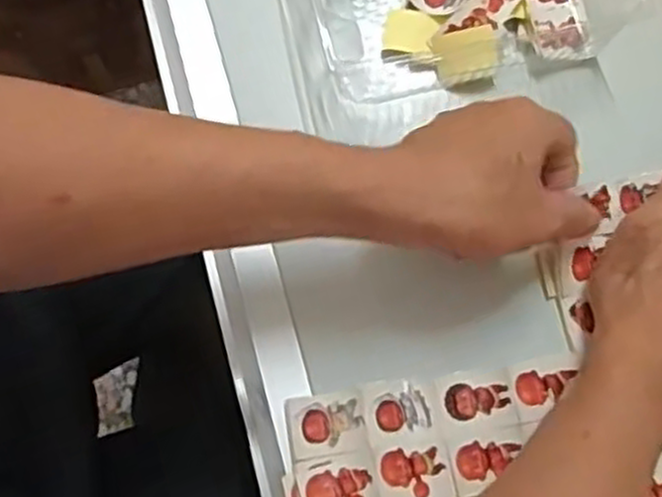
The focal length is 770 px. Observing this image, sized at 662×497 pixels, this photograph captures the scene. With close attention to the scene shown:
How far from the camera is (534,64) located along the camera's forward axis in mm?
479

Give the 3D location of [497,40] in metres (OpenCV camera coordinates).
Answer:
(0.103, -0.128, 0.460)

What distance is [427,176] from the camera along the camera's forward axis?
338mm

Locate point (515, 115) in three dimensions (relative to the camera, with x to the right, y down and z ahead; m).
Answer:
(0.090, -0.065, 0.369)

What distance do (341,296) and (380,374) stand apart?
5.2cm

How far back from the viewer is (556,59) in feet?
1.534

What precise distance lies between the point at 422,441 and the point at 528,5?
26.7cm

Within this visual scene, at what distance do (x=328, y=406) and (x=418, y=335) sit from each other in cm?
6.4

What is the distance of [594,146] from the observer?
467 mm

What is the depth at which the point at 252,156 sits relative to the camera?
1.048ft

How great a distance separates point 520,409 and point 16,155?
277 millimetres

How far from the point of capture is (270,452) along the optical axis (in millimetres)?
468

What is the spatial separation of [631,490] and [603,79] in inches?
9.68

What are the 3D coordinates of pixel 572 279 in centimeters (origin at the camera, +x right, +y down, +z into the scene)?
(13.5, 1.5, 43.6)

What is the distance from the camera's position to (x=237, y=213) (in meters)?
0.326

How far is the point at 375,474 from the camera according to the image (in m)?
0.406

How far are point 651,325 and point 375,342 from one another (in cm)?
14.4

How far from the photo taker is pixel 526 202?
35.1cm
